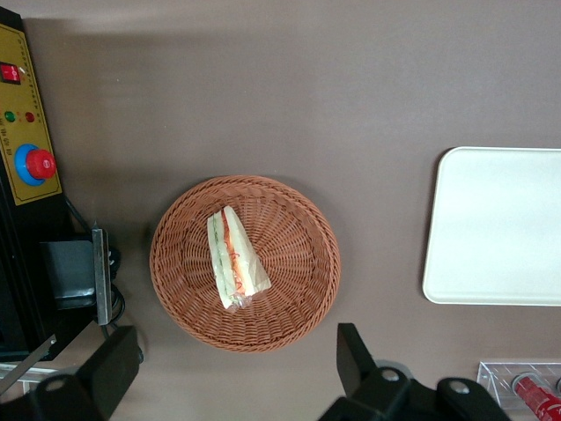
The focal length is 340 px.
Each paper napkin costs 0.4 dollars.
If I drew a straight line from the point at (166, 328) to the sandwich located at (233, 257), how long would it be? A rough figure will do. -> 25cm
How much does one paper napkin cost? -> One paper napkin costs 0.4 dollars.
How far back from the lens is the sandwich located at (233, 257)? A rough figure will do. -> 48cm
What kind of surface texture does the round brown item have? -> It has a woven, wicker-like texture.
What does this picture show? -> It shows a wrapped sandwich in a round wicker basket on a grey surface, with a pale tray and a black and yellow control box nearby.
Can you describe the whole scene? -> A grey surface is seen from above, with a round wicker basket holding a wrapped sandwich near the middle. A pale rectangular tray lies on the right, and a black box with a yellow panel and a red button stands on the left. Dark gripper parts show along the bottom, near a clear holder with a red can-like item in it.
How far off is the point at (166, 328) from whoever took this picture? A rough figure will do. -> 62cm
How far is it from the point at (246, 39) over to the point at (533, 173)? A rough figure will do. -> 49cm
